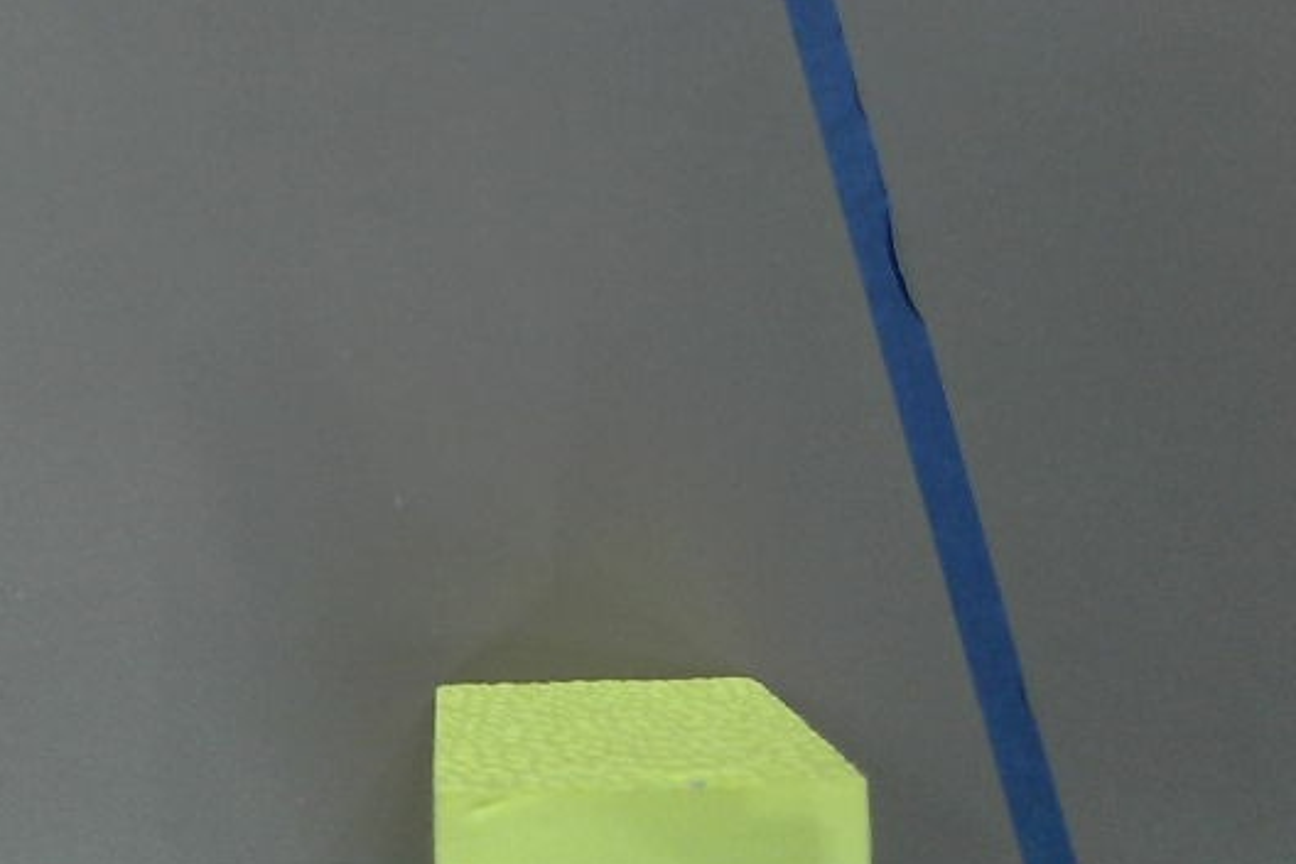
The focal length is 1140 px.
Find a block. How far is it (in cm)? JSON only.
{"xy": [617, 786], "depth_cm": 15.2}
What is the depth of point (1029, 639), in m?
0.22
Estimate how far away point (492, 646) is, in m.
0.21
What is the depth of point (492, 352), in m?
0.21
